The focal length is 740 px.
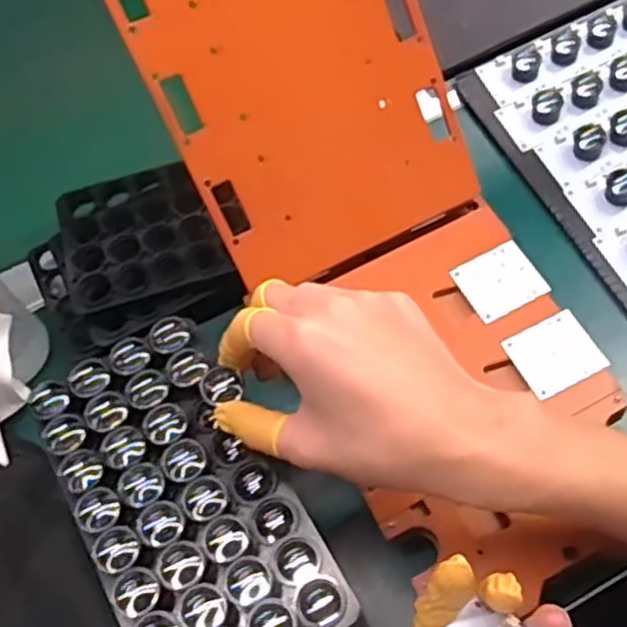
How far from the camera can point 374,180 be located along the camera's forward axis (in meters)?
0.46

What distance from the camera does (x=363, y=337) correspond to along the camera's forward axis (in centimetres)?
32.5

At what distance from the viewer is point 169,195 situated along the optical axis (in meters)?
0.52

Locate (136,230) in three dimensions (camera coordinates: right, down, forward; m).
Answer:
(-0.114, -0.052, 0.511)

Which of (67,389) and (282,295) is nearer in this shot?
(282,295)

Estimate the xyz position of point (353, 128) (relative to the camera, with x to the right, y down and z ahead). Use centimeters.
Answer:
(2.6, -10.8, 45.4)

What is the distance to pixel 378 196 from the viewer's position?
0.47m

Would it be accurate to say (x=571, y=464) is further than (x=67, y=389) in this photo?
No

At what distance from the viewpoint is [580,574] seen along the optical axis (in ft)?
1.20

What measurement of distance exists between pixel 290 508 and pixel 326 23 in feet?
0.89

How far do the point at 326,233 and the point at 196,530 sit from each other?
19.8 cm

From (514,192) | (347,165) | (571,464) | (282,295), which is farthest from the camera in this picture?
(514,192)

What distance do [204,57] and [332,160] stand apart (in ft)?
0.29

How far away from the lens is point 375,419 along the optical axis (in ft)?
1.01

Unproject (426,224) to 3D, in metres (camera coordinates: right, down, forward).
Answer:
(0.075, -0.056, 0.481)

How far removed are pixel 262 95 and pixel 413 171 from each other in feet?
0.33

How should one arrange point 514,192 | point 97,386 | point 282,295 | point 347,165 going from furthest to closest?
1. point 514,192
2. point 347,165
3. point 97,386
4. point 282,295

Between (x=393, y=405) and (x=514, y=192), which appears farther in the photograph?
(x=514, y=192)

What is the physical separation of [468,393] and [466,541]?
105 mm

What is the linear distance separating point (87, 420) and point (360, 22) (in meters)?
0.27

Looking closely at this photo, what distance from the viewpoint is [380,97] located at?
1.486 ft

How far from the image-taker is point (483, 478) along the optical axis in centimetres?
30.1

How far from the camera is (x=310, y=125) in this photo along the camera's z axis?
44.8cm
